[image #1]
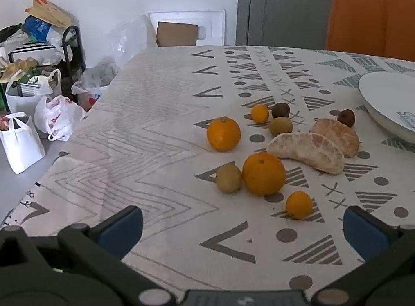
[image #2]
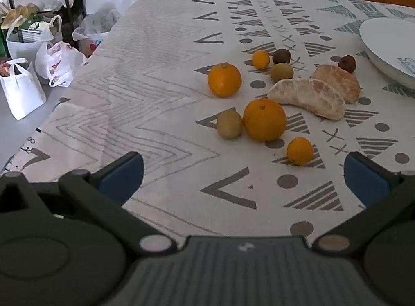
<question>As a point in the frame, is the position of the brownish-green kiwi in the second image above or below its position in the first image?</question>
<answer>Above</answer>
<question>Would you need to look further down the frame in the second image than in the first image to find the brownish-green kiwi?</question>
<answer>No</answer>
